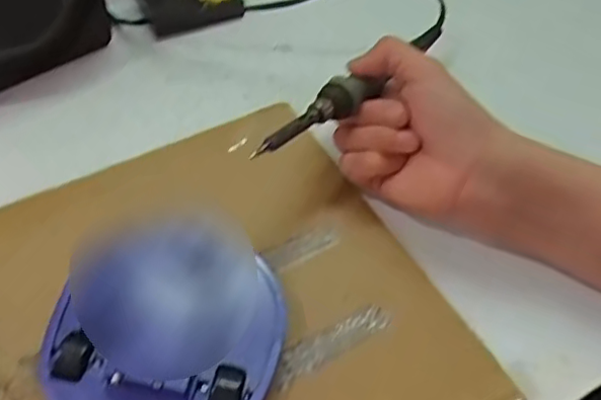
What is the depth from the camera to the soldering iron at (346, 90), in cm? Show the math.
Edge pixels: (253, 158), (437, 24)
Physical size parallel to the image plane ≈ 14.0 cm
Size in pixels = √((437 - 253)² + (158 - 24)²) = 228 px
Focal length ≈ 620 px
Depth = focal length × physical size / size in pixels = 620 × 14.0 / 228 = 38.1 cm
